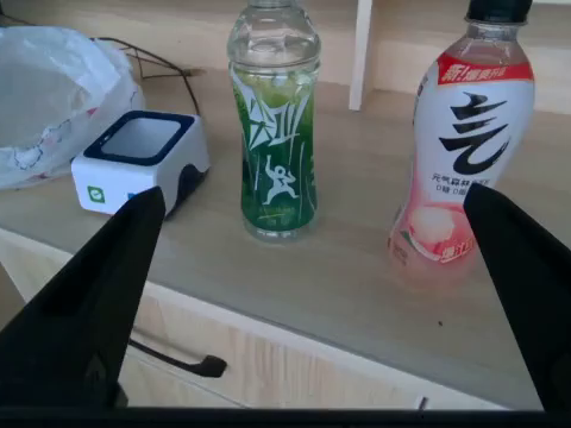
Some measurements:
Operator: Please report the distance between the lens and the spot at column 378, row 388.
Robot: 0.288 metres.
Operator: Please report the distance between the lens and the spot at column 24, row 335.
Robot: 0.071 metres.
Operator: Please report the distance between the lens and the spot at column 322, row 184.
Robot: 0.444 metres.
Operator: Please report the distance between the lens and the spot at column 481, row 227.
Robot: 0.114 metres.
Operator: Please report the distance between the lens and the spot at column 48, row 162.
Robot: 0.440 metres.
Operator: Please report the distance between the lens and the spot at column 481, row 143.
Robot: 0.219 metres.
